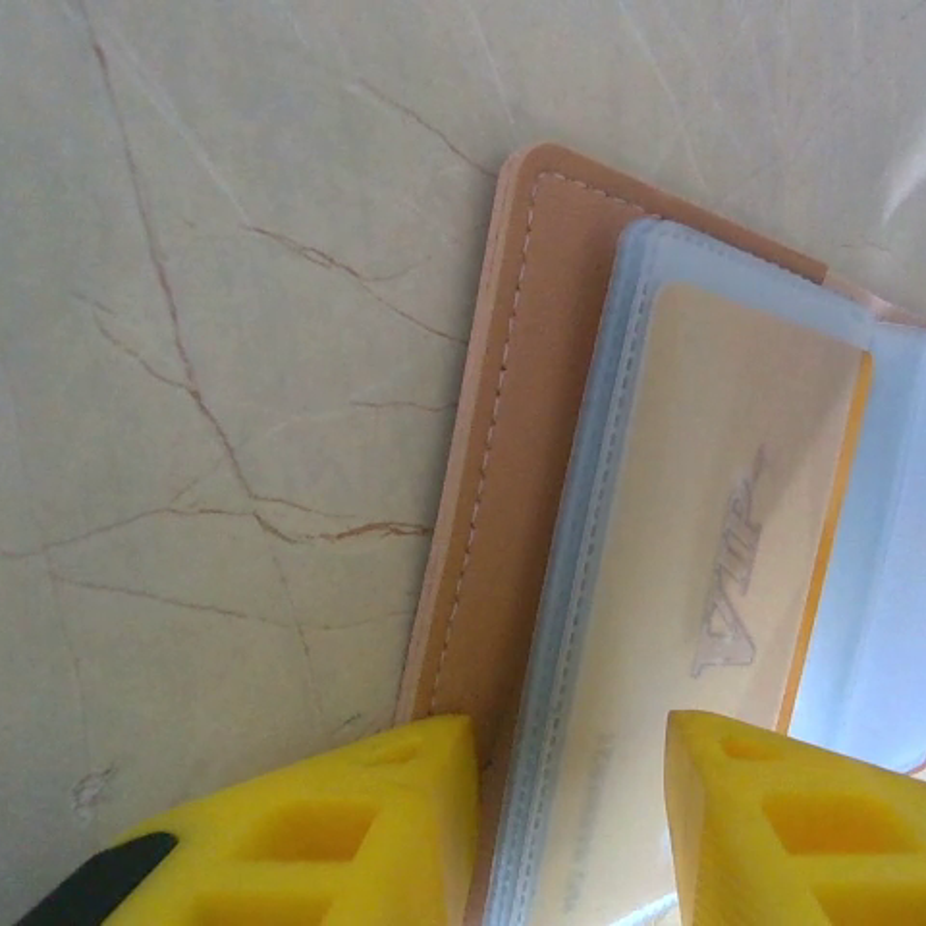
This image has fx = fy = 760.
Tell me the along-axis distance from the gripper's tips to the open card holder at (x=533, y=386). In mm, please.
Roughly 12mm.
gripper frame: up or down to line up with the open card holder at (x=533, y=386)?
Up.
